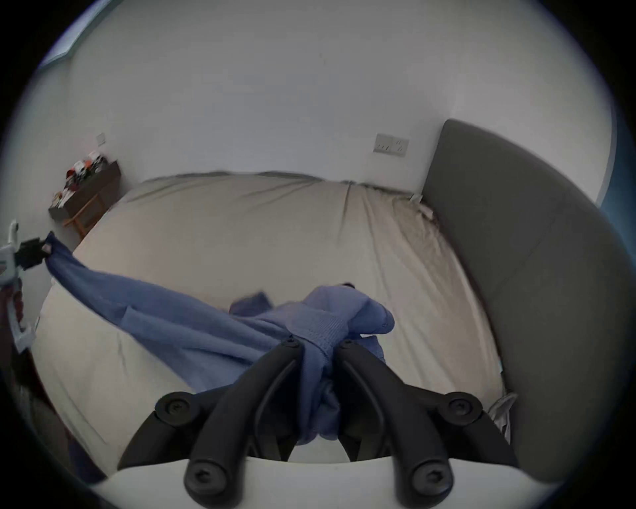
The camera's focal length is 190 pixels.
**Question:** Please identify which of pixel (217, 128) and pixel (373, 259) is nearest the camera.
**Answer:** pixel (373, 259)

**Question:** Check the photo: how much farther is pixel (200, 163) than pixel (410, 315), in cm? A rough figure will do. Just the number.
**Answer:** 48

**Question:** Tell me the distance from the viewpoint to pixel (458, 169). In cm, please. A rough figure will do. Just the number.
**Answer:** 62

